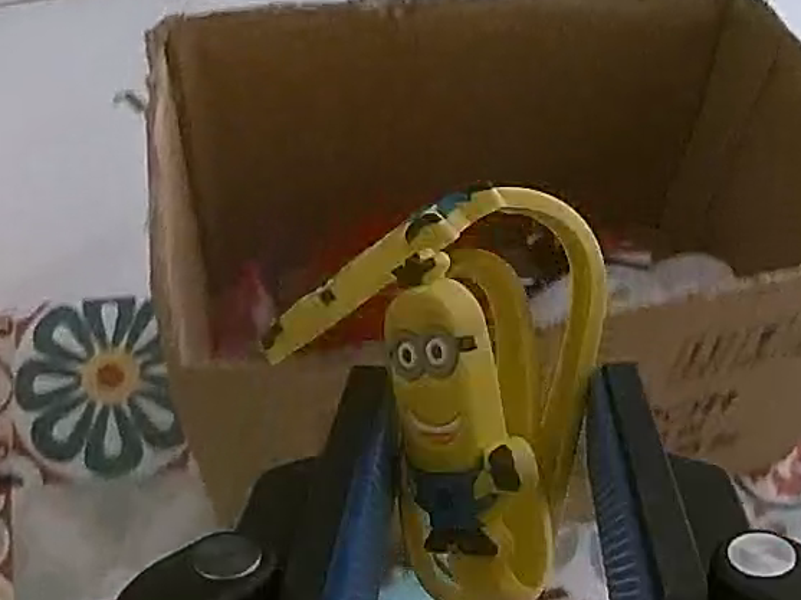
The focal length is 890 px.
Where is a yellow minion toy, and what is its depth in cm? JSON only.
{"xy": [488, 439], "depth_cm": 10.8}
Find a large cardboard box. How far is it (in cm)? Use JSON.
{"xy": [672, 108], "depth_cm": 38.6}
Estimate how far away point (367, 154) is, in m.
0.356
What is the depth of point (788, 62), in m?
0.330
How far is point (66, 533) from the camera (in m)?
0.303
